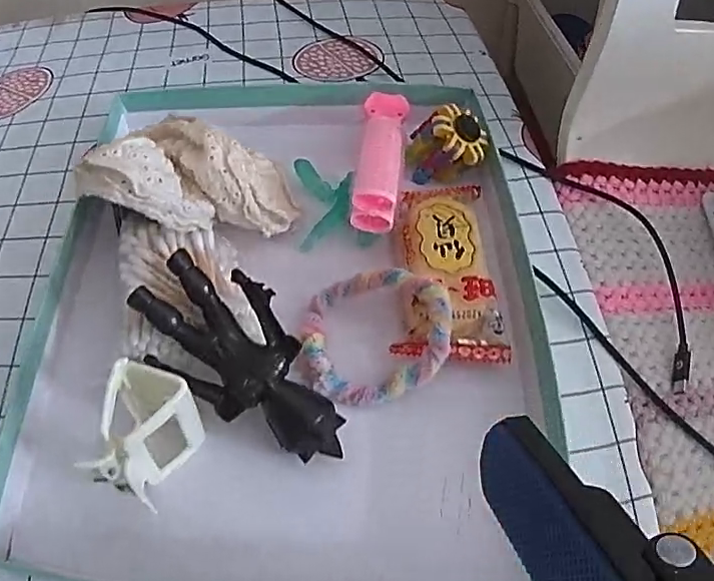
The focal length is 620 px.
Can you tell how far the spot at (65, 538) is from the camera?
22.5 cm
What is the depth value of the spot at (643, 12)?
29.5 cm
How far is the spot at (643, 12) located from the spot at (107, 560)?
38.0 cm
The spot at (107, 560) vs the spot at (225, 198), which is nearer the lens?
the spot at (107, 560)
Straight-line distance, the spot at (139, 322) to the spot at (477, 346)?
15.4 cm
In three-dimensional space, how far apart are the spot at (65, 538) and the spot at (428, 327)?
18.4 cm
